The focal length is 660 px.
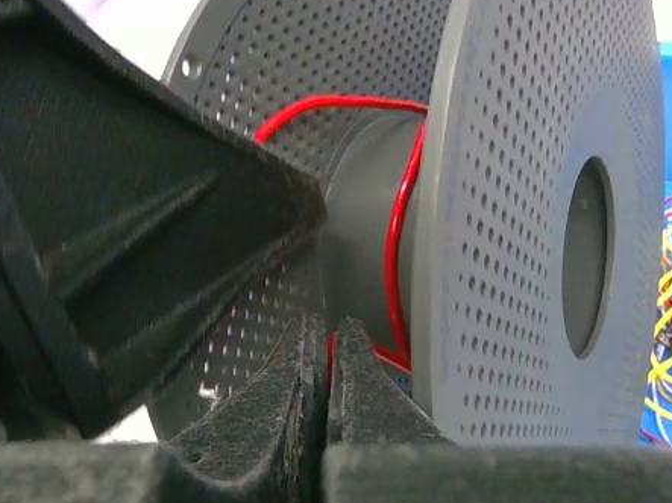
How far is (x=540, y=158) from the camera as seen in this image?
138 millimetres

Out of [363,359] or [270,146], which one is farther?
[270,146]

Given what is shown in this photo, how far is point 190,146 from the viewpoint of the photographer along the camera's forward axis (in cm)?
12.7

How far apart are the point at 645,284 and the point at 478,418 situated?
129 mm

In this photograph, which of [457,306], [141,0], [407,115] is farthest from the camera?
[141,0]

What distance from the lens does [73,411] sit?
97 mm

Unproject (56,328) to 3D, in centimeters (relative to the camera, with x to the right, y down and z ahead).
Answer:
(-3.9, 1.1, 9.4)

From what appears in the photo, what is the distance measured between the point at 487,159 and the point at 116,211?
65 mm

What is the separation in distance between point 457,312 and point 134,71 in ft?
0.222

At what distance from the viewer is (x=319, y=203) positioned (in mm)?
159

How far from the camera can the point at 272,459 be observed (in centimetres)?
7.1

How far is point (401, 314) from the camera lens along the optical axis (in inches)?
6.43

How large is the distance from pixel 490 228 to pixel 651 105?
0.394ft

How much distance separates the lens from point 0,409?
9.1 centimetres

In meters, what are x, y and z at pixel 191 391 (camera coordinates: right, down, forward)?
(-0.030, 0.030, 0.140)

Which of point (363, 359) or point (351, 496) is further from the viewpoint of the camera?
point (363, 359)

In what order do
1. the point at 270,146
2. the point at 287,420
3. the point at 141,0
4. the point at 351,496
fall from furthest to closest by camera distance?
the point at 141,0 → the point at 270,146 → the point at 287,420 → the point at 351,496

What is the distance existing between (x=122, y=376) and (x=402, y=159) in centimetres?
9.1

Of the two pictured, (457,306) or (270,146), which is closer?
(457,306)

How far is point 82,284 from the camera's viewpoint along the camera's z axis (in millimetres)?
103

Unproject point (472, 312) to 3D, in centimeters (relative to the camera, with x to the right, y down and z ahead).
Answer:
(2.4, 1.1, 11.6)

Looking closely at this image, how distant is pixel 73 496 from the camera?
0.108ft

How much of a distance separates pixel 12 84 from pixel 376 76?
11.0cm
